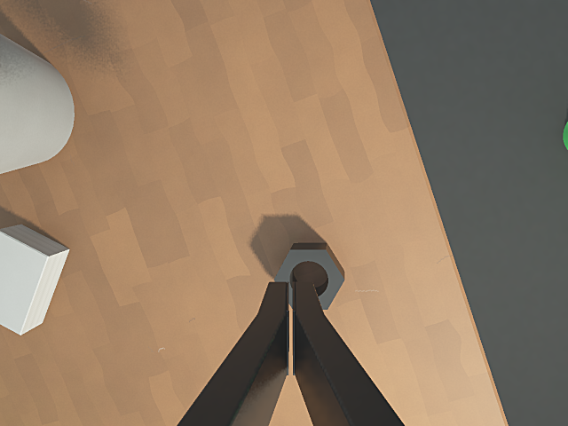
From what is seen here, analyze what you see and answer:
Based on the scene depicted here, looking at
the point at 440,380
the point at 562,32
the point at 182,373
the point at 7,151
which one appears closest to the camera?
the point at 7,151

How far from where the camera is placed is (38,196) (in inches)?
9.52

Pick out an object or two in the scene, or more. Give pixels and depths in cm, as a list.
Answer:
- nut (318, 256): 20.6 cm
- block (27, 276): 22.9 cm

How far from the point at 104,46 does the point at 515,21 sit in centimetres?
77.0

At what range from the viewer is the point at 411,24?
0.754 m

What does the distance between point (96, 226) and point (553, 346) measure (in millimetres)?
900

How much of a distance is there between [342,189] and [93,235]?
15.0 cm

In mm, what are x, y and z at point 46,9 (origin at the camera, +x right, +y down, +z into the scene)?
(-133, -114, 224)

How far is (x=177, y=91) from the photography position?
0.221 metres

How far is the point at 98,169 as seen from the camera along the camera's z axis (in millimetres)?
234

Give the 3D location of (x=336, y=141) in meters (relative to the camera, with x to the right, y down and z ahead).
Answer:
(0.028, -0.038, 0.213)

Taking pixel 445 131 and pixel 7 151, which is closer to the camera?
pixel 7 151

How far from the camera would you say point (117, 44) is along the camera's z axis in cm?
22.2

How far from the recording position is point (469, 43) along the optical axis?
745 mm

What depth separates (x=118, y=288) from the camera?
0.243m

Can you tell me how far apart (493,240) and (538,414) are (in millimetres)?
382

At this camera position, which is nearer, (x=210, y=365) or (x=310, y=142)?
(x=310, y=142)

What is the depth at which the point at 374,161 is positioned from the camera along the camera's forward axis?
21.2 centimetres
